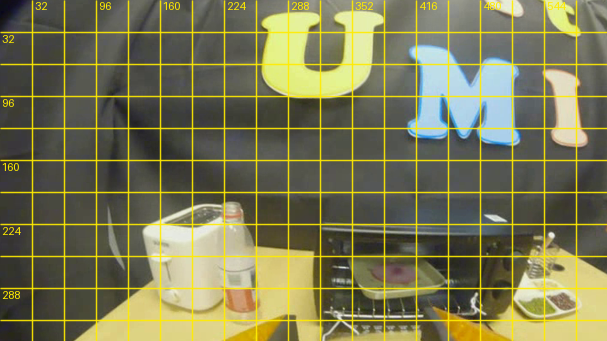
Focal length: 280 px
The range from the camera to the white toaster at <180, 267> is 40.2 centimetres.
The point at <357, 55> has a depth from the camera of 68.8 centimetres.
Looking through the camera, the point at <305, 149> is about 70.8 centimetres away.
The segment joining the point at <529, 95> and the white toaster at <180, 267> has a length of 104.0 centimetres.
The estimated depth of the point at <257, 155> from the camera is 72.3 centimetres.
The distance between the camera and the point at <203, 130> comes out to 73.6 centimetres.
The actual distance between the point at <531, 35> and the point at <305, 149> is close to 94.4 centimetres.
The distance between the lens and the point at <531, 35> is 61.1 centimetres.
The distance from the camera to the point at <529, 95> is 61.3 centimetres.
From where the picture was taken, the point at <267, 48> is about 72.3 centimetres away.
